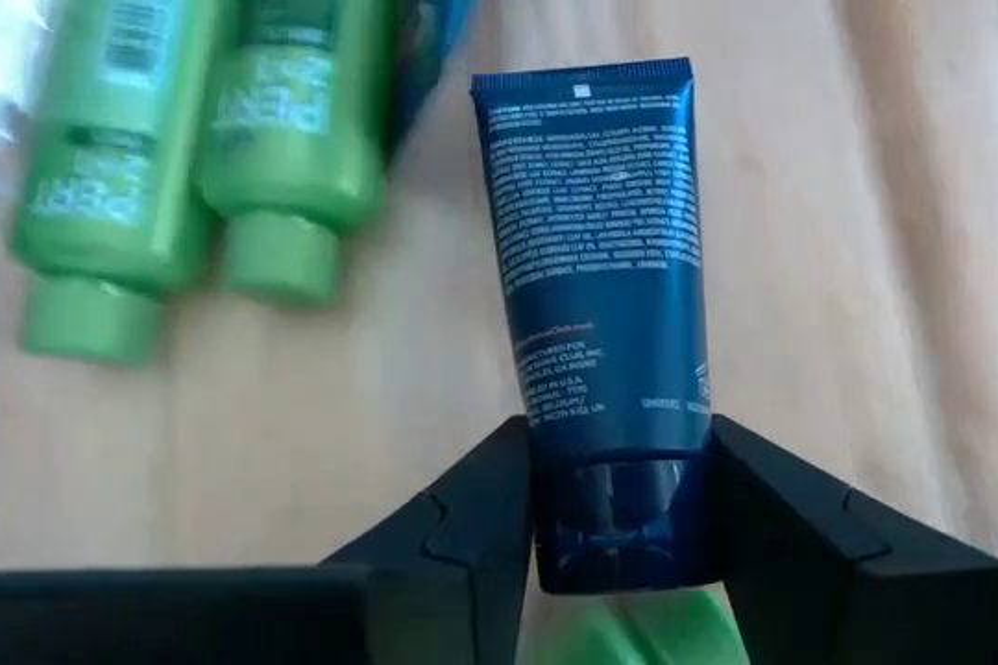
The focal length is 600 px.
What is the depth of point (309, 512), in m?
0.13
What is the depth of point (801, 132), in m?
0.15
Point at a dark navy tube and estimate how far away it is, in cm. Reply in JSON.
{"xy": [594, 294], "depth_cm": 9.3}
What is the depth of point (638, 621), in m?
0.12
